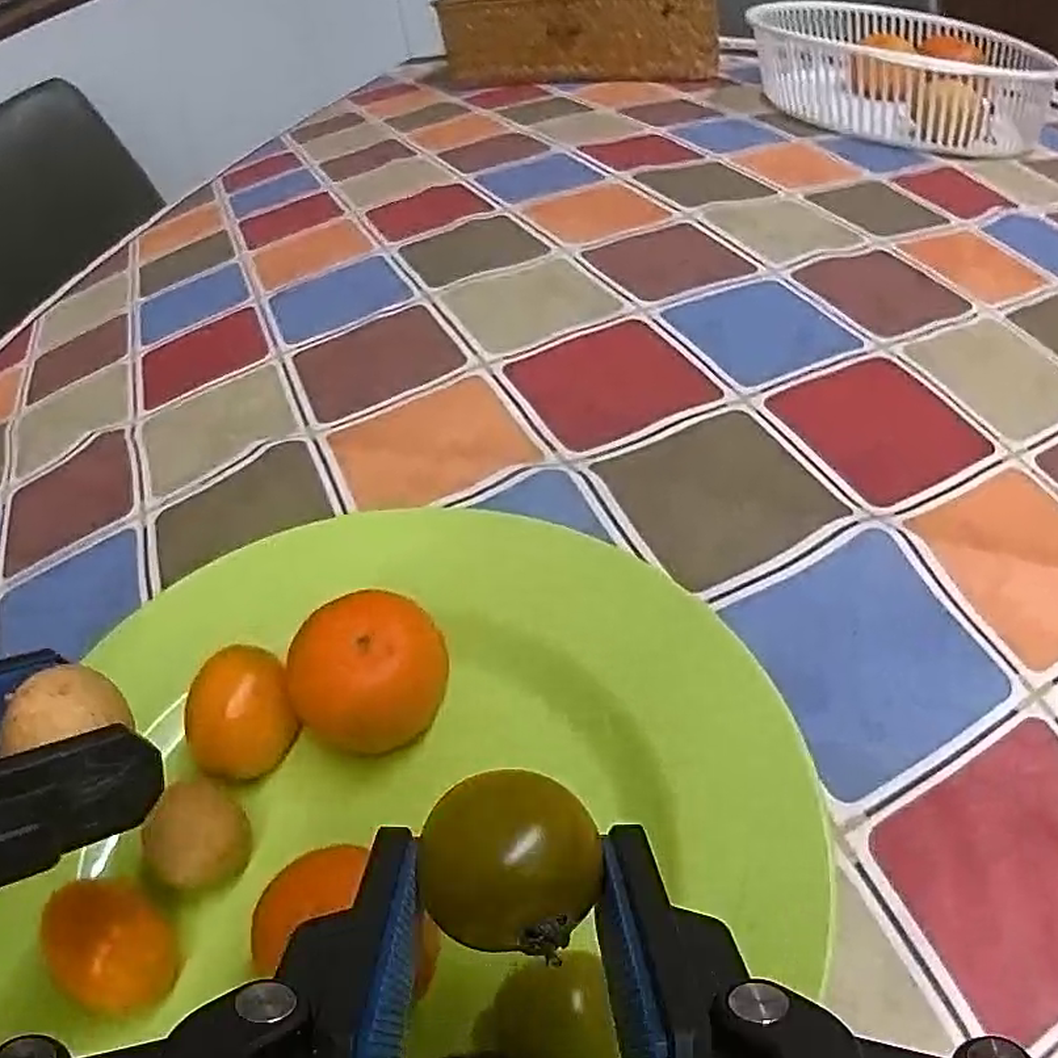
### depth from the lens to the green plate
20.3 cm

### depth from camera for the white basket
44.6 cm

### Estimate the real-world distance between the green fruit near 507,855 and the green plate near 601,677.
10.0 cm

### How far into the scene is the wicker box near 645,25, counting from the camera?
55.7 cm

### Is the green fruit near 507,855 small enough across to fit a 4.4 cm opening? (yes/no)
Yes

